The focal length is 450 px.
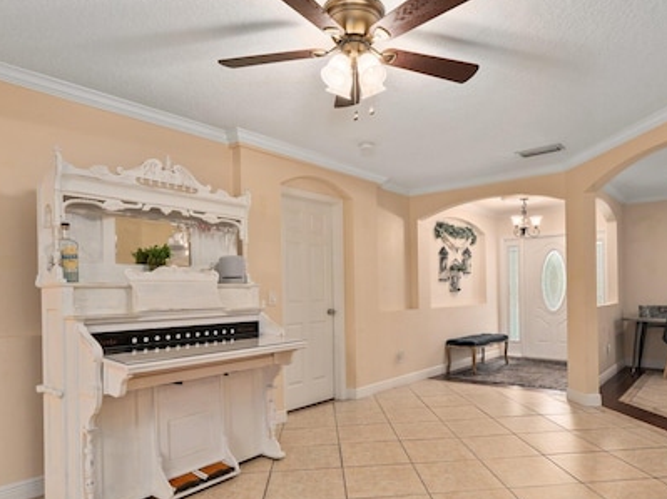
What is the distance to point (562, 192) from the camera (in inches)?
181

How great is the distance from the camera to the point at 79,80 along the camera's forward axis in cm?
302

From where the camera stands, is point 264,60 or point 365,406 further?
point 365,406

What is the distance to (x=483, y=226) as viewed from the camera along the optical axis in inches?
297

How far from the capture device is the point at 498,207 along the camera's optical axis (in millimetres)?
7302

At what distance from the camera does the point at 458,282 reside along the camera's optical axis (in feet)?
22.4

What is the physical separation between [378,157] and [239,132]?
54.4 inches

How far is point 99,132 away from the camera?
10.6 feet

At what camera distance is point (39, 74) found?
9.63 ft

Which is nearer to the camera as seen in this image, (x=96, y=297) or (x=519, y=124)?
(x=96, y=297)

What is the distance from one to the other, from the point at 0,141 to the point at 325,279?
2.88 metres

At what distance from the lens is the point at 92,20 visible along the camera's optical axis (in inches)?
94.7

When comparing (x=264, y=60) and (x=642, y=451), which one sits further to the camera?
(x=642, y=451)

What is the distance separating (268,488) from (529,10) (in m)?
2.94

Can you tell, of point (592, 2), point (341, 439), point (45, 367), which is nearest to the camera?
point (592, 2)

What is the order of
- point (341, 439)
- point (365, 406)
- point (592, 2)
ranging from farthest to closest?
point (365, 406)
point (341, 439)
point (592, 2)

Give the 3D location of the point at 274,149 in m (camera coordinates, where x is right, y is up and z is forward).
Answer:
(-0.48, 0.85, 4.07)

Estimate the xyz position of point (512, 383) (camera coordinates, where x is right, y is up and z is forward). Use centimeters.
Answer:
(224, -167, 531)

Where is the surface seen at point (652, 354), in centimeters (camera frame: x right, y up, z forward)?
(460, -151, 600)

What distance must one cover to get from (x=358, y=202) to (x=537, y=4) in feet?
9.82

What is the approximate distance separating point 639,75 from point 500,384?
12.2 ft

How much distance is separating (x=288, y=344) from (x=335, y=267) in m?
1.93

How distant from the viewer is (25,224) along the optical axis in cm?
285
